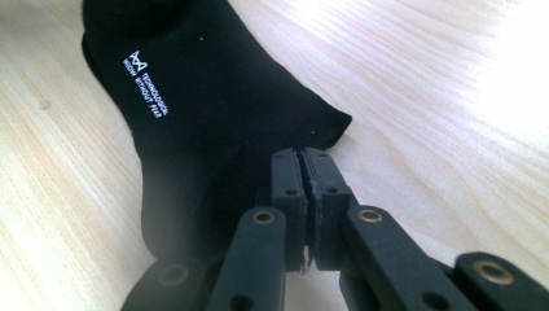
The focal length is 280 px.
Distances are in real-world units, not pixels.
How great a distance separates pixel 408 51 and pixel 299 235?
0.143 meters

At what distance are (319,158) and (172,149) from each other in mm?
65

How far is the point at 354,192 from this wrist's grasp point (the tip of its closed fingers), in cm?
3.3

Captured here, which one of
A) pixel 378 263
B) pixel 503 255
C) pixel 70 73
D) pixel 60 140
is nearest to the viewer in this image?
pixel 378 263

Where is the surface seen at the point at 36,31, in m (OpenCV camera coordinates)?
(-0.151, -0.079, 0.178)

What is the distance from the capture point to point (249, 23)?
17.8 cm

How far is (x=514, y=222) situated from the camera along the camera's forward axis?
121 millimetres

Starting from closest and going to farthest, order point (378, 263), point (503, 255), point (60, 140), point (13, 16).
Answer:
point (378, 263)
point (503, 255)
point (60, 140)
point (13, 16)

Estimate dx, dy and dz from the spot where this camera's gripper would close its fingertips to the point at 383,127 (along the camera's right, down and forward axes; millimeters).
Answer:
(47, -21, 30)

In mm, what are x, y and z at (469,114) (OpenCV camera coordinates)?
(102, -21, 146)

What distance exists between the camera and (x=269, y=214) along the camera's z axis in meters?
0.070

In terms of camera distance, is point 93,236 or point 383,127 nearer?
point 93,236

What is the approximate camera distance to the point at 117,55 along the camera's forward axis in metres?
0.163

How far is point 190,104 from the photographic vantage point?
13.6cm

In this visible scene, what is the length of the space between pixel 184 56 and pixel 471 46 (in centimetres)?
16.9

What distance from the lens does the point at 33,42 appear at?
174 mm

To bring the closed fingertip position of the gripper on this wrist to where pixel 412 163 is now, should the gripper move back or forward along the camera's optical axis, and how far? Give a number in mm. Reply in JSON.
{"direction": "forward", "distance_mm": 21}

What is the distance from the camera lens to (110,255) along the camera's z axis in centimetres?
11.7

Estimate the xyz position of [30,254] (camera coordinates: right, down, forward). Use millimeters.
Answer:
(-103, 42, 118)

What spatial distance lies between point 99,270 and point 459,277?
12.6cm

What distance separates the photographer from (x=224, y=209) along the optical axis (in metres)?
0.103

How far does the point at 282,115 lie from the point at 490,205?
10.1cm

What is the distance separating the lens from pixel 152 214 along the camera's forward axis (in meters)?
0.107

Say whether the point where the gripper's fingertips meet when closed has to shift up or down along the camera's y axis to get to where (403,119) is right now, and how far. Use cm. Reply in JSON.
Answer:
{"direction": "up", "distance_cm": 2.5}

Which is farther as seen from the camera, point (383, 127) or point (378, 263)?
point (383, 127)

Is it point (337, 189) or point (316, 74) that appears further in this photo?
point (316, 74)

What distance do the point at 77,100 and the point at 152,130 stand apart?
61 mm
